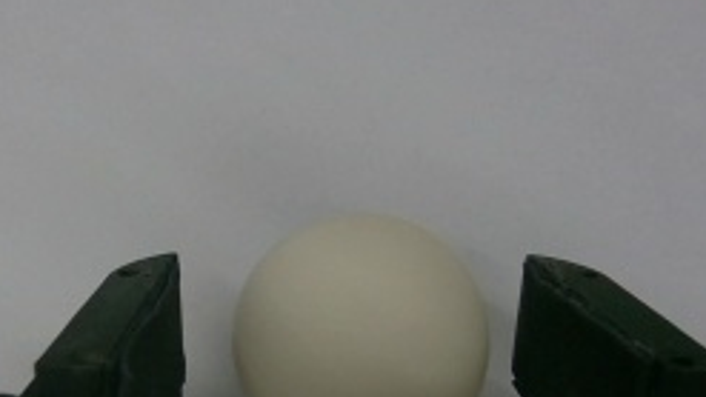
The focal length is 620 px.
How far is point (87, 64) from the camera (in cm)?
14.9
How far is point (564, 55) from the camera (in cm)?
15.5
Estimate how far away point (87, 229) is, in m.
0.128
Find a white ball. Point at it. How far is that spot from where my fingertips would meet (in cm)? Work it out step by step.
Where the fingertips would meet: at (348, 298), depth ~ 11.2 cm
White ball: at (361, 332), depth ~ 8.4 cm
Ahead = object depth - fingertip depth = 8.4 - 11.2 = -2.8 cm
Right of the fingertips ~ 0.0 cm
Down from the fingertips ~ 0.3 cm
Distance = sqrt(ahead**2 + right**2 + down**2) = sqrt((-2.8)**2 + 0.0**2 + 0.3**2) = 2.8 cm
